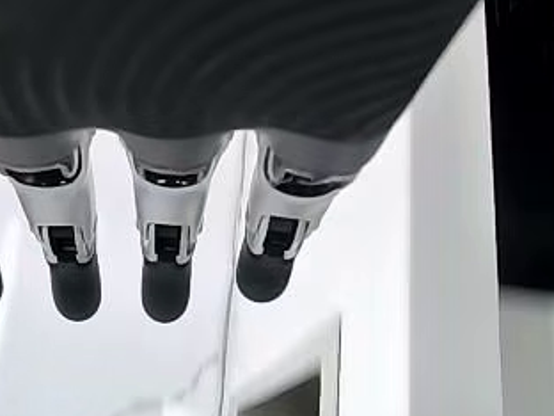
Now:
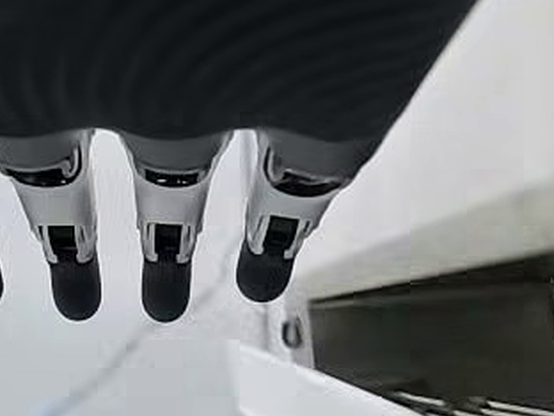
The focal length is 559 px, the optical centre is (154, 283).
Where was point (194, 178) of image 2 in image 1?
on the gripper
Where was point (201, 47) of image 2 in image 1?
on the gripper
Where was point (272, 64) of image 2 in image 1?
on the gripper
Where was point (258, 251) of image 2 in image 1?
on the gripper
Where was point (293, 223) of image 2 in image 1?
on the gripper
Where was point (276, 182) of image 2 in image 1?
on the gripper
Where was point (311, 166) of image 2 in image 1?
on the gripper
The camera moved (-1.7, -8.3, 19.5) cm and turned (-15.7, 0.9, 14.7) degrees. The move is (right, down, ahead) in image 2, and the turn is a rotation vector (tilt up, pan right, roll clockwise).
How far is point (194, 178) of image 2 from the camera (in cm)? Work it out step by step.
Same point in image 1: it moves with the camera, so can't triangulate
Depth ≈ 12.0 cm
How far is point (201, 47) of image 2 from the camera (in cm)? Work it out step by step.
Same point in image 1: it moves with the camera, so can't triangulate
Depth ≈ 6.1 cm
